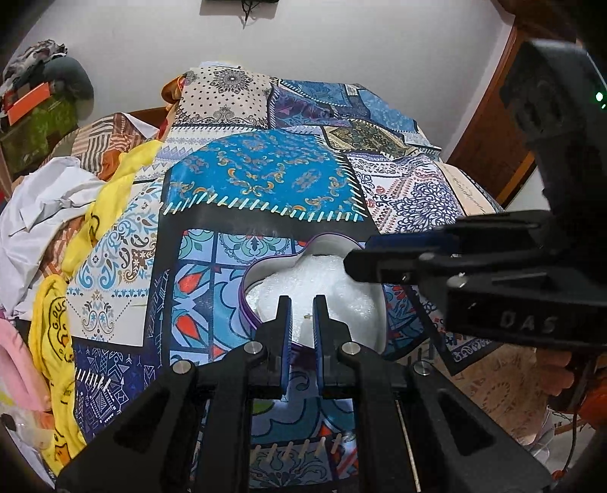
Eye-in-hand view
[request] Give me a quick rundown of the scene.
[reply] A bed with a colorful patchwork-print cover fills most of the view, with an open container holding white padding on it. Assorted clothes and fabric, including a yellow piece, are heaped along the left side. Black gripper parts are in the foreground, with a pale wall behind.
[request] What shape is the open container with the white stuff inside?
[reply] It's heart-shaped.
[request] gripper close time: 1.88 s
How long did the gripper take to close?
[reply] 1.88 s
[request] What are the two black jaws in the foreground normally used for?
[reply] gripping and picking things up
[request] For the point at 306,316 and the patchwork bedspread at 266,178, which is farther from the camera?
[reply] Between the point at 306,316 and the patchwork bedspread at 266,178, the more distant from the lens is the patchwork bedspread.
